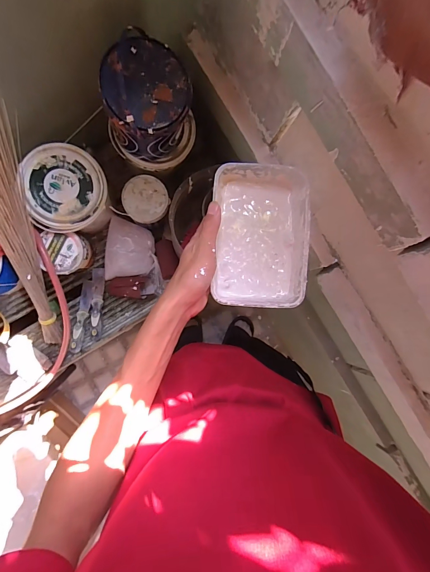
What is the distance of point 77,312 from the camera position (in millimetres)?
871

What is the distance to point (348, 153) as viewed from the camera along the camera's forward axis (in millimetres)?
434

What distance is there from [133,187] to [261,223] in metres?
0.446

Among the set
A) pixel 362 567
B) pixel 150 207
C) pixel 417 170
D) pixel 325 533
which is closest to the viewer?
pixel 362 567

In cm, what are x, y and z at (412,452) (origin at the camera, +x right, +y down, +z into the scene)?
(60.0, 50.5, 94.6)

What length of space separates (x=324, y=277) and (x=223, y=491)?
538 mm

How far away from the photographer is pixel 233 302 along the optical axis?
37.9 centimetres

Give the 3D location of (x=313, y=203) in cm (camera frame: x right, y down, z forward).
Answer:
(20.2, -17.0, 63.9)

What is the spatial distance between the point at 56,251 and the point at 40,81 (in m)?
0.339

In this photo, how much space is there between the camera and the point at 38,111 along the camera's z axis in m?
0.646

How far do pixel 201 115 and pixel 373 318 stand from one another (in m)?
0.727

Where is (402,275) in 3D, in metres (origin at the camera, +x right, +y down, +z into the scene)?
(0.285, -0.017, 0.474)

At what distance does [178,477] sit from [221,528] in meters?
0.066

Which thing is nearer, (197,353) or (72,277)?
(197,353)

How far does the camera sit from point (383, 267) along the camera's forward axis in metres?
0.537

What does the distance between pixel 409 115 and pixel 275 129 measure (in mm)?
284

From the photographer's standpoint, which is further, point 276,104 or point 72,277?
point 72,277

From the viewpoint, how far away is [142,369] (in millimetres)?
336

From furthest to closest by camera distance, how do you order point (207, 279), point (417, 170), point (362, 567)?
point (417, 170), point (207, 279), point (362, 567)

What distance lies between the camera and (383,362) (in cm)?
69.9

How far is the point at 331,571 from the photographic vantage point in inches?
7.75

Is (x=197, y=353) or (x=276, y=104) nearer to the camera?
(x=197, y=353)

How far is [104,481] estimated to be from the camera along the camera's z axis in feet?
1.035
